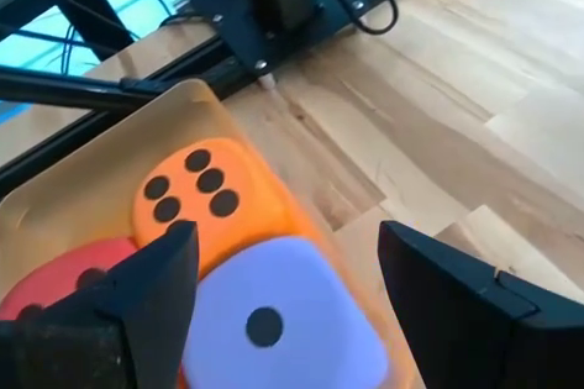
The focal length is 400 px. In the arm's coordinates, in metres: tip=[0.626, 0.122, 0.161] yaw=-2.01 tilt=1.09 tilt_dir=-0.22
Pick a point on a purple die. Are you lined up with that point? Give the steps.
Purple die: at (282, 316)
Where the gripper would land if it went straight down: (355, 315)
Error right in the picture ≈ -0.029 m
Error up in the picture ≈ 0.002 m
Picture right, in the arm's axes = (cos(yaw), sin(yaw)) = (cos(-2.01), sin(-2.01)) = (-0.425, -0.905)
Picture up, in the arm's axes = (-sin(yaw), cos(yaw)) = (0.905, -0.425)
Move = error right · picture right + error up · picture up = -0.029 · (-0.425, -0.905) + 0.002 · (0.905, -0.425) = (0.014, 0.025) m
Target = tip + move = (0.626, 0.122) + (0.014, 0.025) = (0.640, 0.147) m
Distance to move = √(0.014² + 0.025²) = 0.029 m
Lined up (within 0.02 m)? 0.029 ≥ 0.02, so no
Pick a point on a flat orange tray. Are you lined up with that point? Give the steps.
Flat orange tray: at (42, 209)
Where the gripper would land if it went straight down: (355, 315)
Error right in the picture ≈ -0.236 m
Error up in the picture ≈ 0.118 m
Picture right, in the arm's axes = (cos(yaw), sin(yaw)) = (cos(-2.01), sin(-2.01)) = (-0.425, -0.905)
Picture up, in the arm's axes = (-sin(yaw), cos(yaw)) = (0.905, -0.425)
Move = error right · picture right + error up · picture up = -0.236 · (-0.425, -0.905) + 0.118 · (0.905, -0.425) = (0.207, 0.163) m
Target = tip + move = (0.626, 0.122) + (0.207, 0.163) = (0.833, 0.285) m
Distance to move = √(0.207² + 0.163²) = 0.263 m
Lined up (within 0.02 m)? 0.263 ≥ 0.02, so no
